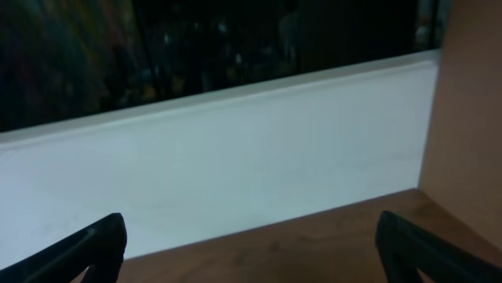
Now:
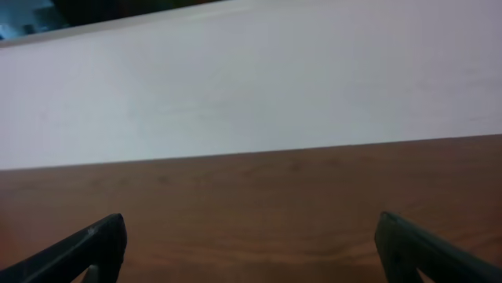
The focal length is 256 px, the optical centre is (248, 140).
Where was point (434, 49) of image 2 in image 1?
[342, 138]
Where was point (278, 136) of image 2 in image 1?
[218, 225]
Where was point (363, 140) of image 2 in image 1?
[296, 215]
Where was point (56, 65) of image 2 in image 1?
out of view
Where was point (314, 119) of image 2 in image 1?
[250, 206]
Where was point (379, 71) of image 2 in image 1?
[301, 159]
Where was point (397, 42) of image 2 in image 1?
[313, 136]
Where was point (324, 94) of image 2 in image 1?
[257, 184]
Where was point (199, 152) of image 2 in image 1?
[137, 254]
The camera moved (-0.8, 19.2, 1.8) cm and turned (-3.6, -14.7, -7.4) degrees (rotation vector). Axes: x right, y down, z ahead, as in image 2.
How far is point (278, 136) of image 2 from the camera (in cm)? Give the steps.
In image 1: (218, 225)
Lens distortion: small
Corrected for the turn = (218, 225) rotated by (3.6, 14.7, 7.4) degrees = (274, 207)
Parallax in y = 207 - 136 = 71 px
Pixels from centre = 207 - 140 = 67 px
Depth = (focal length * move down - pixels from centre * move ahead) / parallax = (256 * 19.2 - 67 * 1.8) / 71 = (4915.2 - 120.6) / 71 = 4794.6 / 71 = 67.5 cm
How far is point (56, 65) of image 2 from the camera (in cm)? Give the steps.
In image 1: out of view, so can't triangulate
Estimated depth ≈ 65.4 cm
